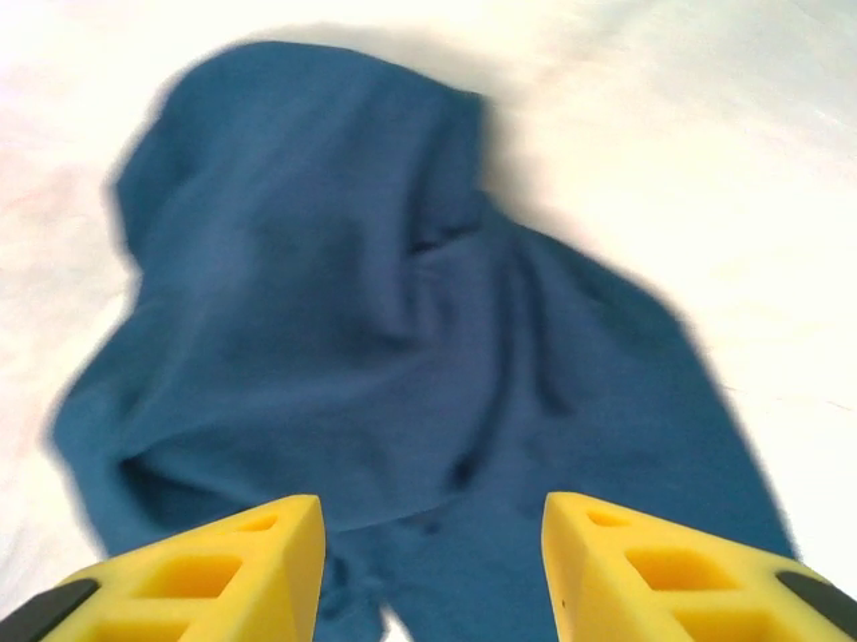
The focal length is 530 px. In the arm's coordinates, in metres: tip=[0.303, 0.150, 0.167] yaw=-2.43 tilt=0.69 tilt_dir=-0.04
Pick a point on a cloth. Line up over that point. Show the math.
Cloth: pixel (346, 333)
Going straight down, the gripper lands at: (614, 400)
Offset right in the picture ≈ -0.108 m
Offset up in the picture ≈ 0.030 m
Picture right, in the arm's axes = (cos(yaw), sin(yaw)) = (cos(-2.43), sin(-2.43)) = (-0.757, -0.653)
Picture up, in the arm's axes = (-sin(yaw), cos(yaw)) = (0.653, -0.757)
Move = offset right × picture right + offset up × picture up = -0.108 × (-0.757, -0.653) + 0.030 × (0.653, -0.757) = (0.101, 0.048) m
Target = tip + move = (0.303, 0.150) + (0.101, 0.048) = (0.404, 0.198) m
Length of the move = √(0.101² + 0.048²) = 0.112 m
Already lined up (within 0.02 m)? 0.112 ≥ 0.02, so no
